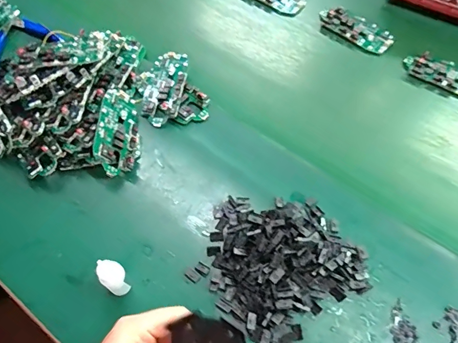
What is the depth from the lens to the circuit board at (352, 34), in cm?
52.3
